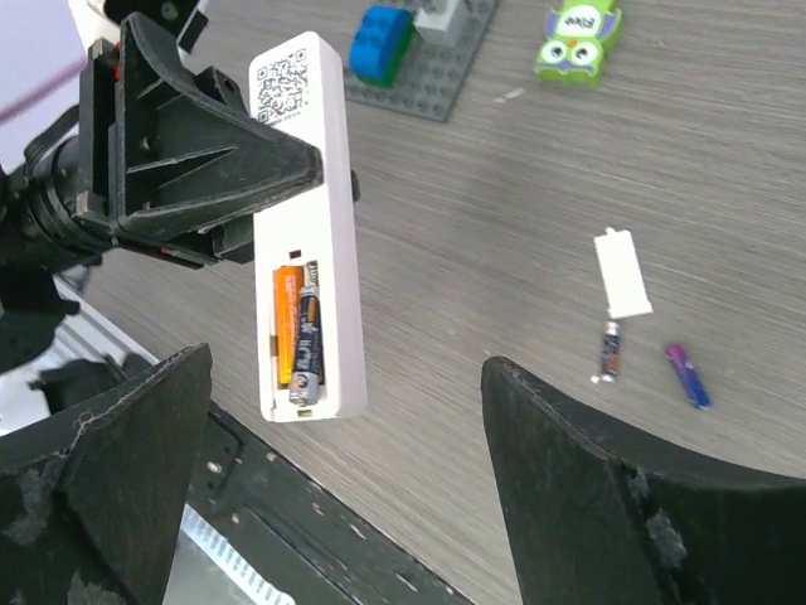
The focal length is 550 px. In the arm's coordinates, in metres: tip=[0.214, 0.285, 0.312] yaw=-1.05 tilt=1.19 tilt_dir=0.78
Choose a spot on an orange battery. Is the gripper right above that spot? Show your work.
Orange battery: at (290, 274)
Spot straight below the gripper: (563, 409)
Gap right in the picture ≈ -0.038 m
Gap up in the picture ≈ 0.038 m
Picture right, in the arm's axes = (cos(yaw), sin(yaw)) = (cos(-1.05), sin(-1.05)) = (0.498, -0.867)
Picture up, in the arm's axes = (-sin(yaw), cos(yaw)) = (0.867, 0.498)
Move = gap right × picture right + gap up × picture up = -0.038 × (0.498, -0.867) + 0.038 × (0.867, 0.498) = (0.014, 0.052) m
New position = tip + move = (0.214, 0.285) + (0.014, 0.052) = (0.228, 0.337) m
Distance to move = √(0.014² + 0.052²) = 0.054 m
Lined up (within 0.02 m)? 0.054 ≥ 0.02, so no
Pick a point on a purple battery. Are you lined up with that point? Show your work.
Purple battery: at (675, 352)
Spot straight below the gripper: (563, 409)
Gap right in the picture ≈ 0.076 m
Gap up in the picture ≈ 0.036 m
Picture right, in the arm's axes = (cos(yaw), sin(yaw)) = (cos(-1.05), sin(-1.05)) = (0.498, -0.867)
Picture up, in the arm's axes = (-sin(yaw), cos(yaw)) = (0.867, 0.498)
Move = gap right × picture right + gap up × picture up = 0.076 × (0.498, -0.867) + 0.036 × (0.867, 0.498) = (0.069, -0.048) m
New position = tip + move = (0.214, 0.285) + (0.069, -0.048) = (0.283, 0.237) m
Distance to move = √(0.069² + (-0.048)²) = 0.084 m
Lined up (within 0.02 m)? 0.084 ≥ 0.02, so no
